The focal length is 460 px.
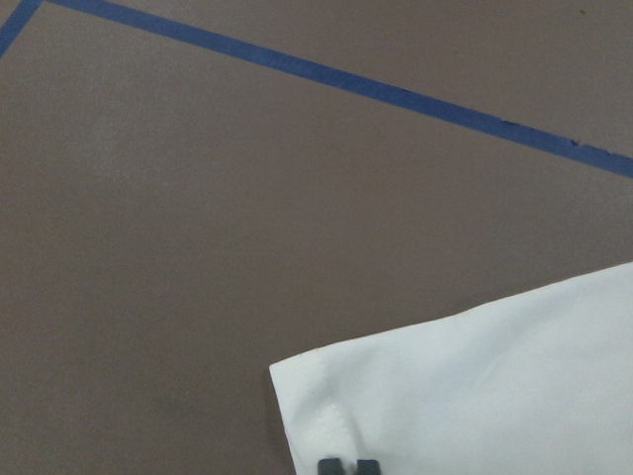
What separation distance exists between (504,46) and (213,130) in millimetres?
142

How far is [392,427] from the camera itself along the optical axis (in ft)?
0.518

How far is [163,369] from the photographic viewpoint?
0.166 meters

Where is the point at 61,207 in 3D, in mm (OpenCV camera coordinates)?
(-104, -13, 187)

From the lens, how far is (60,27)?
8.61 inches

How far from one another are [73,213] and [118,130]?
0.041 meters

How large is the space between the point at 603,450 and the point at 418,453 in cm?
6.4

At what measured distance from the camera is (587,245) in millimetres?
184

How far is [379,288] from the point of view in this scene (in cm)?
17.7

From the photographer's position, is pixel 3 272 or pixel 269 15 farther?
pixel 269 15

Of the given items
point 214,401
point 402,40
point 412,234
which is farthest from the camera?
point 402,40

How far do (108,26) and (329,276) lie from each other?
0.530ft

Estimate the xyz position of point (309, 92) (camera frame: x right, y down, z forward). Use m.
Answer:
(-0.004, -0.066, 0.207)

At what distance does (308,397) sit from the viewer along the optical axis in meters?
0.160

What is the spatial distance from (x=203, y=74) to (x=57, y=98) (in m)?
0.065

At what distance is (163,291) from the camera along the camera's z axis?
17.6 centimetres

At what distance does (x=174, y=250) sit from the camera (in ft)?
0.595

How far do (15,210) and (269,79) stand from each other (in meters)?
0.120

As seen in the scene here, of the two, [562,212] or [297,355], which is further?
[562,212]

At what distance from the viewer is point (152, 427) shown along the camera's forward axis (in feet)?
0.524

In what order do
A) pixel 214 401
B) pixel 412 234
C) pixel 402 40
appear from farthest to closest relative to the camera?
1. pixel 402 40
2. pixel 412 234
3. pixel 214 401

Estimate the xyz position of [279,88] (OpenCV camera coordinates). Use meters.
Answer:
(-0.017, -0.068, 0.208)

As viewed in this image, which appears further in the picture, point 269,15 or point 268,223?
point 269,15
